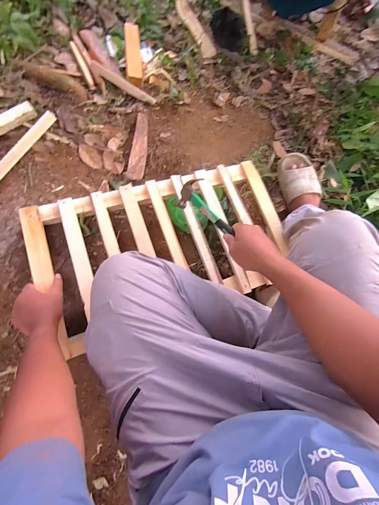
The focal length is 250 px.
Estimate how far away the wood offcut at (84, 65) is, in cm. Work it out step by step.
Edges: (71, 40), (94, 89)
Actual size ≈ 21.1 cm
Size in the image = √((94 − 71)² + (89 − 40)²) = 54 px
Distance from the camera = focal length × actual size ÷ size in the image = 250 × 21.1 ÷ 54 = 97.7 cm
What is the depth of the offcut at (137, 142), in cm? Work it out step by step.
Edges: (146, 114), (132, 180)
Actual size ≈ 24.7 cm
Size in the image = √((146 − 132)² + (180 − 114)²) = 67 px
Distance from the camera = focal length × actual size ÷ size in the image = 250 × 24.7 ÷ 67 = 92.2 cm
